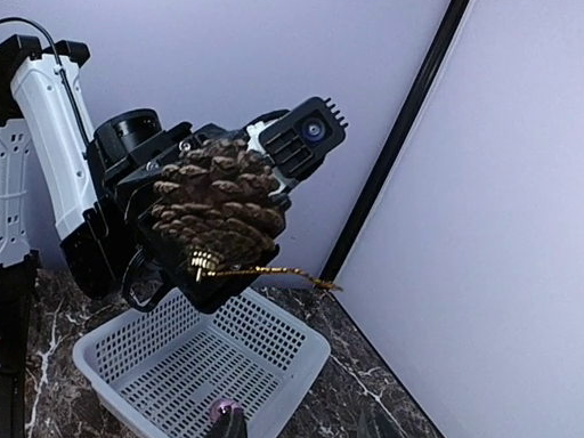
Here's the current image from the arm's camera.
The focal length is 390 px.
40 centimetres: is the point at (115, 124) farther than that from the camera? no
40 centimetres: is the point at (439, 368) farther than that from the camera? yes
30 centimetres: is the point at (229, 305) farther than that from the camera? yes
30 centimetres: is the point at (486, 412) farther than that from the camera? yes
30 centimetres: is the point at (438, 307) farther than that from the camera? yes
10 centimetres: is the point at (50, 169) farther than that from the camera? yes
